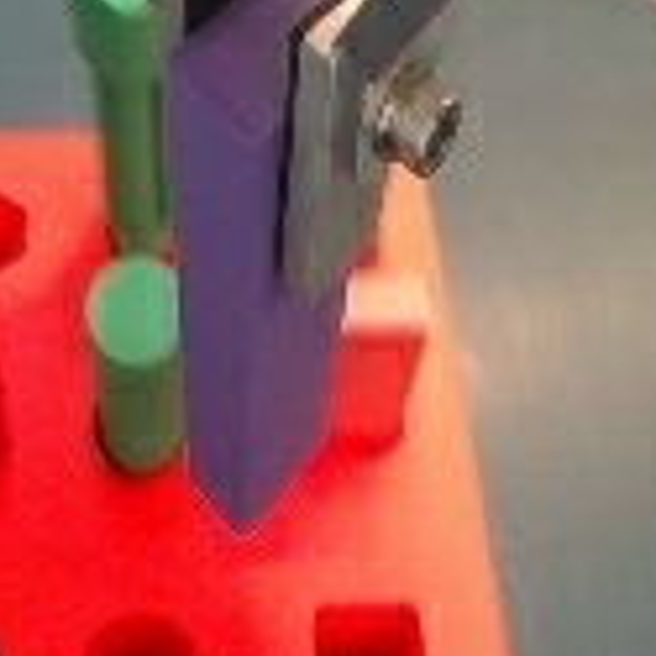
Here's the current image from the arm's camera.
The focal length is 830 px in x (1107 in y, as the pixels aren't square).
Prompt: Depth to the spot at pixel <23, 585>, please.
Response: Around 10.3 in

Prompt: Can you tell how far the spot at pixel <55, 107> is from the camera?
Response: Around 17.0 in

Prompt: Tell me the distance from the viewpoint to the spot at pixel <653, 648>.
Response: Around 13.4 in

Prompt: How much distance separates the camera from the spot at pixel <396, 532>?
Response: Around 11.5 in

